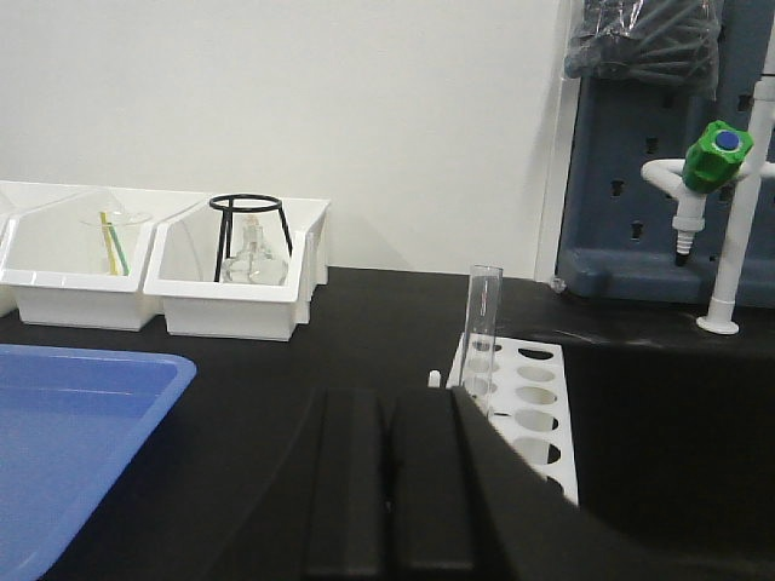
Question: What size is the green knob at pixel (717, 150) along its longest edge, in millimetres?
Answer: 58 mm end to end.

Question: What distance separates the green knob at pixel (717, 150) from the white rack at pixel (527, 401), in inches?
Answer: I'd say 10.4 in.

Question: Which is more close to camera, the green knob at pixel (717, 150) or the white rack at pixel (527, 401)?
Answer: The white rack is nearer the lens.

